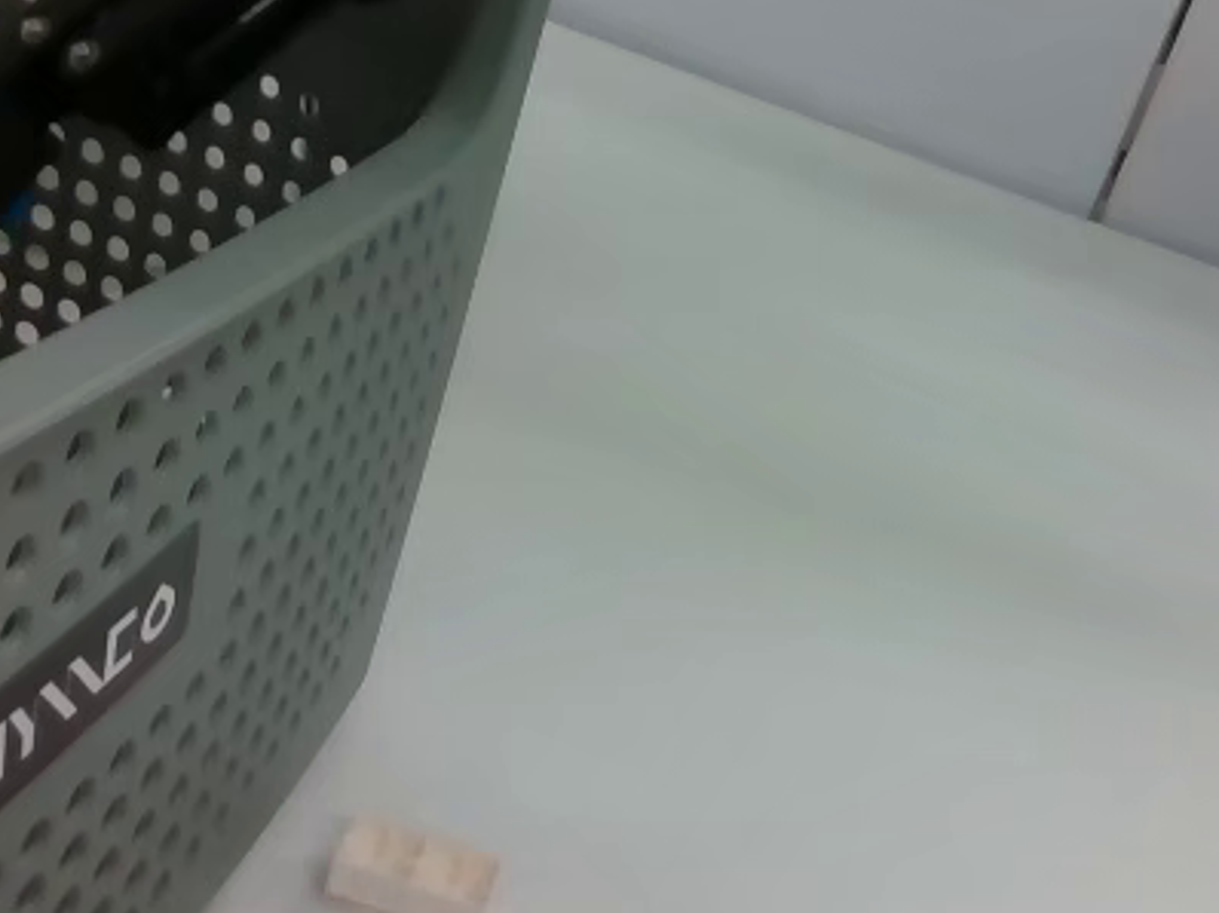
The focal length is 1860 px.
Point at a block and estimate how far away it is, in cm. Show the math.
Location: (421, 880)
Edge pixels: (339, 851), (486, 904)
Size in pixels = sqrt((486 - 339)**2 + (904 - 851)**2) = 156 px
Real size ~ 3.0 cm
Depth = focal length * real size / size in pixels = 1860 * 3.0 / 156 = 35.8 cm
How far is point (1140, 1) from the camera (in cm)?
79.9
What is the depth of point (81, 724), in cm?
24.9
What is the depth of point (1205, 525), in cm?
60.3
